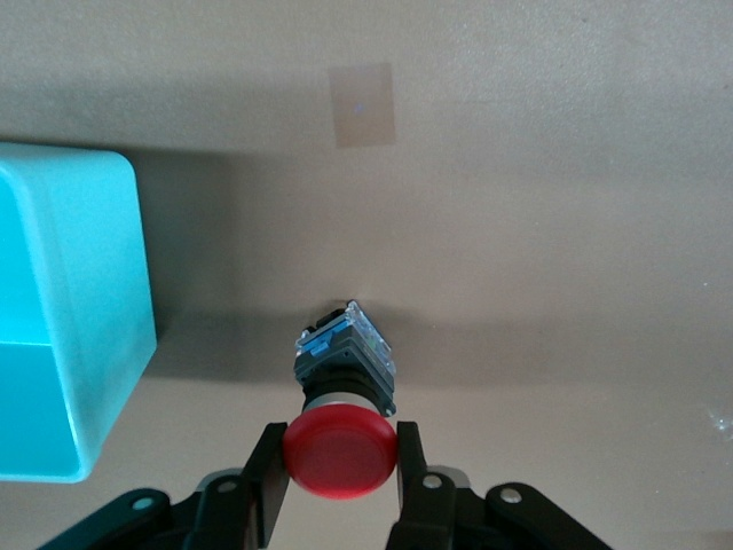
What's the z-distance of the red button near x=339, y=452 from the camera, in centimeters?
14
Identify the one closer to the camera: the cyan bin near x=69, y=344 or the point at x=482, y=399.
cyan bin near x=69, y=344
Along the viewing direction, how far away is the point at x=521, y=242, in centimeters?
19
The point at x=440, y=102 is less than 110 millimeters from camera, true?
no
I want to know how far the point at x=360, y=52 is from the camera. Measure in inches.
6
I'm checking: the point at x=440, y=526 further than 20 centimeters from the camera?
no
